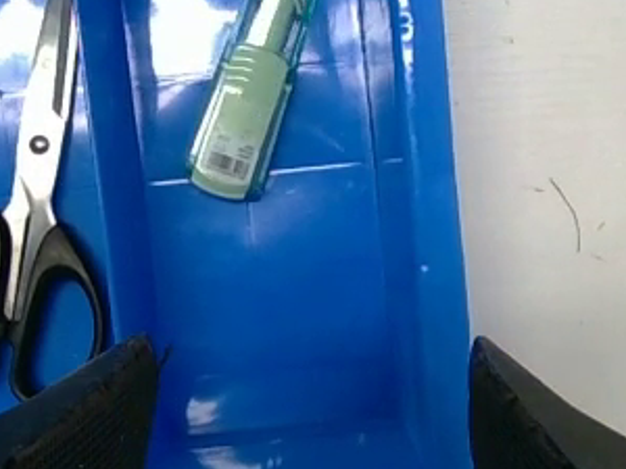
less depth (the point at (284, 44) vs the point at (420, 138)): the point at (420, 138)
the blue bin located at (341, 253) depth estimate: 28.0 centimetres
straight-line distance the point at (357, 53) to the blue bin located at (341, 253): 6.8 centimetres
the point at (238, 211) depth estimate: 27.9 centimetres
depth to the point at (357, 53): 27.8 centimetres
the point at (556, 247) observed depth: 28.5 centimetres
